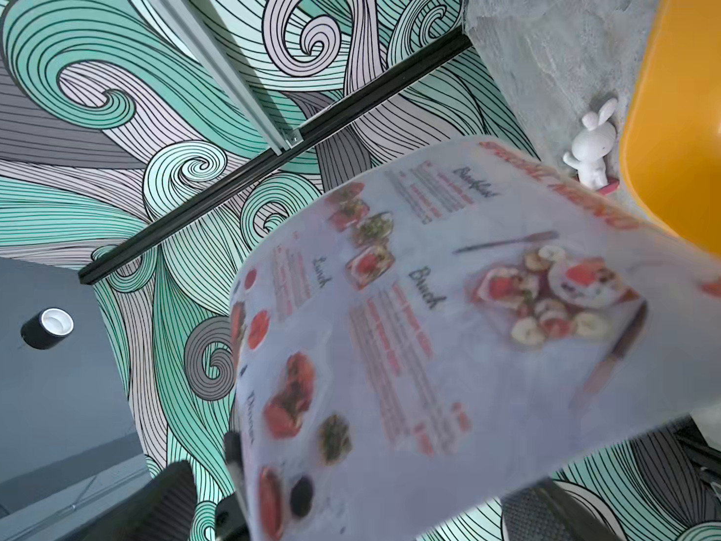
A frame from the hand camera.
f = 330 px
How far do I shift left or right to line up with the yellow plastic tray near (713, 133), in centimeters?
30.0 cm right to line up with the yellow plastic tray near (713, 133).
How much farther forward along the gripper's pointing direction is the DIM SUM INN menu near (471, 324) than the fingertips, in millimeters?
10 mm forward.
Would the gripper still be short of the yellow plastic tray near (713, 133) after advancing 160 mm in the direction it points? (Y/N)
Y
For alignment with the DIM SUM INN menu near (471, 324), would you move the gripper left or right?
The answer is right.
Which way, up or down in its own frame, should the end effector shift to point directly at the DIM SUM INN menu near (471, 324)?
To aim directly at the DIM SUM INN menu near (471, 324), the end effector must shift, in its own frame, up.
